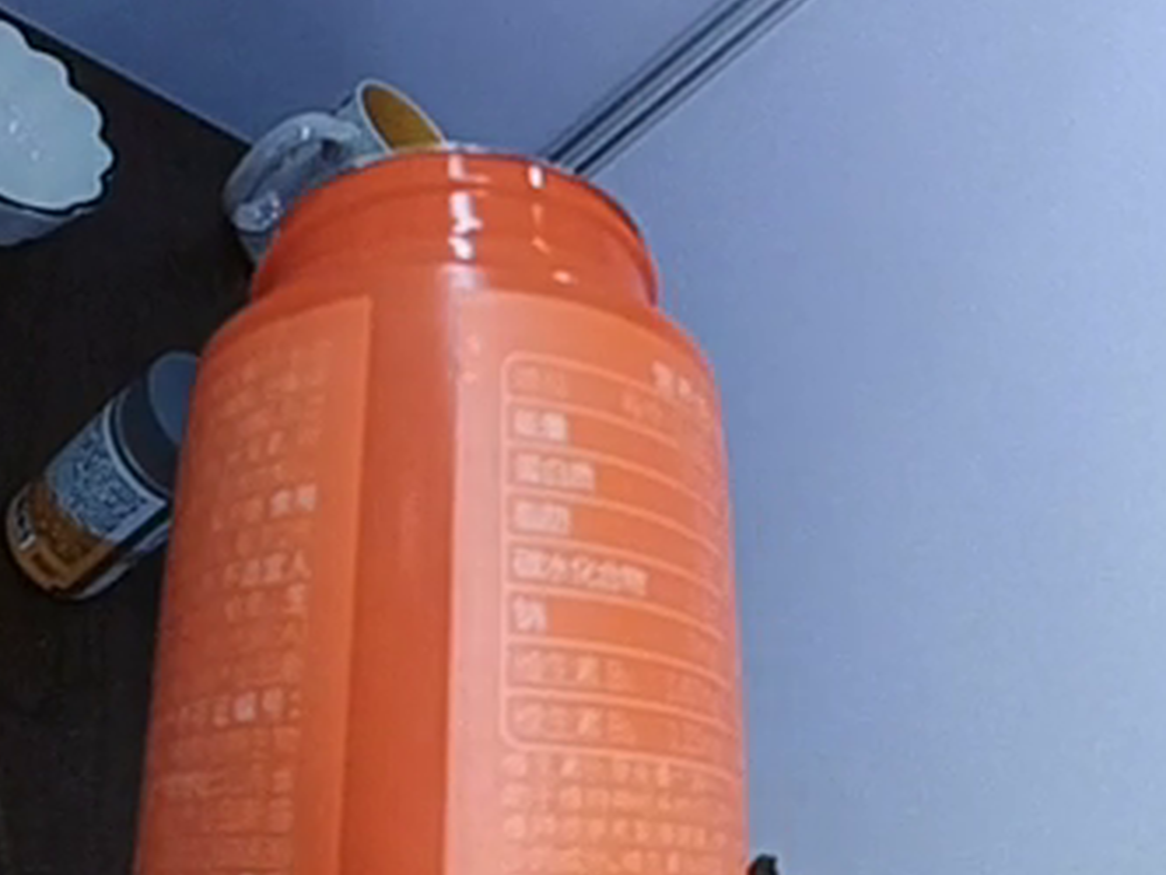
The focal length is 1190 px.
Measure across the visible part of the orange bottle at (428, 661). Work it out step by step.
True span ≈ 4.6 cm
Opposite edges: (159, 661), (737, 661)
Span in pixels = 737 − 159 = 578 px
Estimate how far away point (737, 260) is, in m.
0.841
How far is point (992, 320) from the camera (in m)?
0.689
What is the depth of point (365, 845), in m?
0.071
